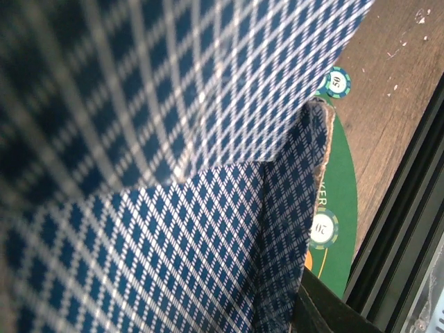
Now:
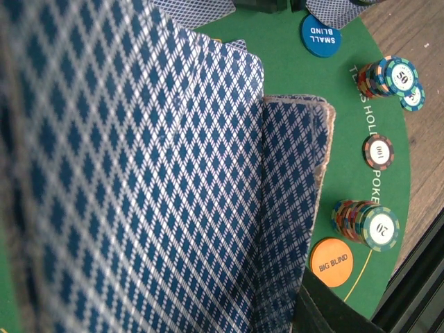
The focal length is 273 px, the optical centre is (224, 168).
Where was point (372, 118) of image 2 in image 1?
hidden
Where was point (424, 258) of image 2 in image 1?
[386, 230]
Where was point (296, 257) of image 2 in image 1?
on the gripper
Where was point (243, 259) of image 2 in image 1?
moved
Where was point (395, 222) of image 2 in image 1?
[333, 218]
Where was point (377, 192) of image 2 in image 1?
[321, 185]
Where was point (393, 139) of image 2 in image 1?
hidden
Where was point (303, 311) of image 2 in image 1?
on the gripper
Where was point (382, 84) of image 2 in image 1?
hidden
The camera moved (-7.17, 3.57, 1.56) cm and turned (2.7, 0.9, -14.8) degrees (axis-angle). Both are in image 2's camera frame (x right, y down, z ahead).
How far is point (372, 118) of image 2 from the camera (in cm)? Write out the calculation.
Match in image 1: hidden, so can't triangulate
Depth ≈ 30.6 cm
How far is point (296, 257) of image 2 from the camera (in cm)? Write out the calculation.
Match in image 1: it moves with the camera, so can't triangulate
Depth ≈ 6.4 cm
